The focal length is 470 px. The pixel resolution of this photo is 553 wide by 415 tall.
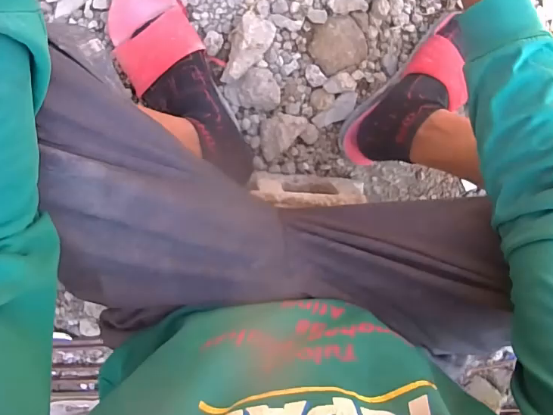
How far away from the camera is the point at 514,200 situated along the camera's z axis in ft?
1.072

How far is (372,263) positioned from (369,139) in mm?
295

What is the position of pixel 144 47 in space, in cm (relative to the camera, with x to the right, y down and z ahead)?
(-17.3, -21.1, 57.2)

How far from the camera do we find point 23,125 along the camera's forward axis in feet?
0.822

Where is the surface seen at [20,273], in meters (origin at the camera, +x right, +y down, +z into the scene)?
(-0.150, 0.042, 0.246)

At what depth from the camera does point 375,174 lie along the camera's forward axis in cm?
72.3

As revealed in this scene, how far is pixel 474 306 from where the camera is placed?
1.196 ft

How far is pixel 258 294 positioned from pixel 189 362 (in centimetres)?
9.1

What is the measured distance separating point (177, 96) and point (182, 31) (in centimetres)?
8.6

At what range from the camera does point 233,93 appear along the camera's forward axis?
639 millimetres

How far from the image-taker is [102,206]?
31.8 centimetres

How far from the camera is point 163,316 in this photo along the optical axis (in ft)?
1.293

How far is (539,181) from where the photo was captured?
0.999ft

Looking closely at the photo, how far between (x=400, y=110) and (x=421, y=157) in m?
0.068

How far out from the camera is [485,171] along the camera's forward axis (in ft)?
1.155

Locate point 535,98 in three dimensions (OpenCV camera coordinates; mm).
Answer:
(188, -73, 292)
